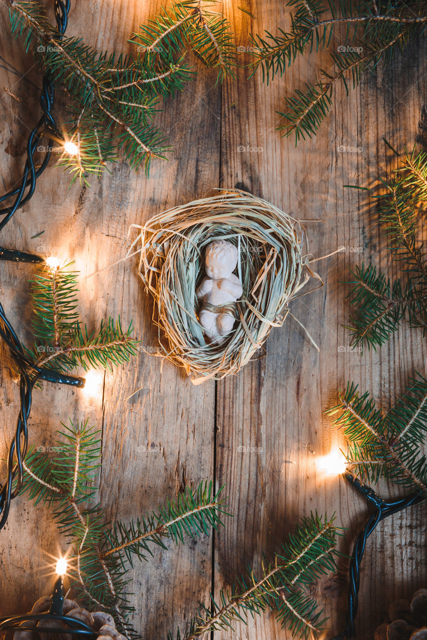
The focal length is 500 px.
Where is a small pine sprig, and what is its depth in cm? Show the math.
Pixel: (68, 330)
Edge pixels: (32, 281), (111, 368)
Size in the image = √((111 - 32)² + (368 - 281)²) = 118 px
True size ≈ 7.4 cm
Distance from the camera = focal length × true size / size in the image = 500 × 7.4 / 118 = 31.4 cm
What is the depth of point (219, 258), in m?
0.308
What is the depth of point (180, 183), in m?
0.342
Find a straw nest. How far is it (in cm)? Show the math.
Pixel: (254, 269)
Edge pixels: (180, 365), (256, 198)
Size in the image = √((256 - 180)² + (365 - 198)²) = 183 px
True size ≈ 11.7 cm
Distance from the camera = focal length × true size / size in the image = 500 × 11.7 / 183 = 32.0 cm
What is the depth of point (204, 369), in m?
0.321
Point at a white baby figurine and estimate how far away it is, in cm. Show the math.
Pixel: (220, 291)
Edge pixels: (217, 342), (223, 240)
Size in the image = √((223 - 217)² + (342 - 240)²) = 102 px
True size ≈ 6.5 cm
Distance from the camera = focal length × true size / size in the image = 500 × 6.5 / 102 = 31.9 cm
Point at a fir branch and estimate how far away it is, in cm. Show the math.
Pixel: (324, 86)
Edge pixels: (279, 130), (407, 30)
Size in the image = √((407 - 279)² + (130 - 30)²) = 162 px
True size ≈ 10.8 cm
Distance from the camera = focal length × true size / size in the image = 500 × 10.8 / 162 = 33.3 cm
